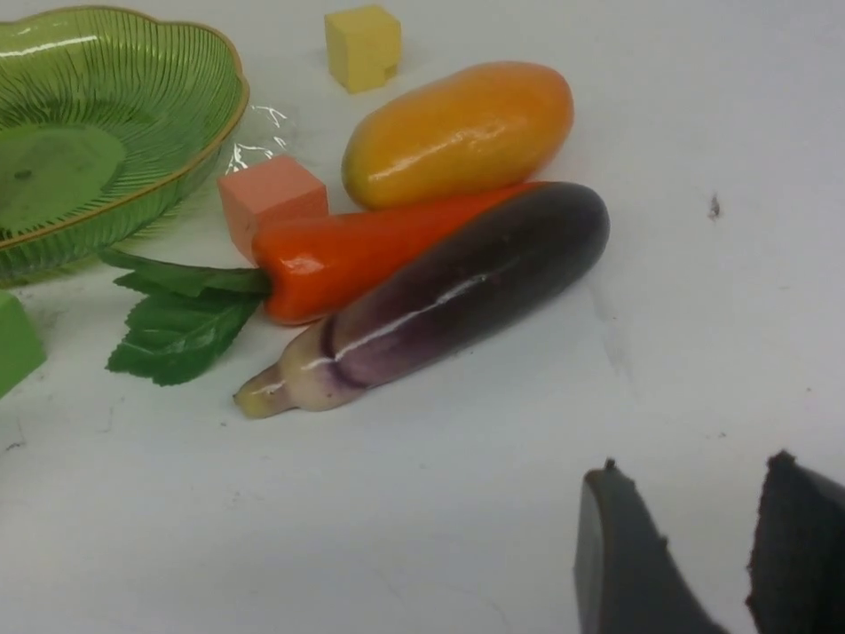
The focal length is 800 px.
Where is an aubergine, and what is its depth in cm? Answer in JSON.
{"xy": [527, 247], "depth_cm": 30.4}
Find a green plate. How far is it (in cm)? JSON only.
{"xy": [98, 91], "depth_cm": 48.5}
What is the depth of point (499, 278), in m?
0.297
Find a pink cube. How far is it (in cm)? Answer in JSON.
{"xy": [271, 192], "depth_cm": 34.5}
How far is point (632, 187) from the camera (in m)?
0.390
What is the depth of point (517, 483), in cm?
26.5
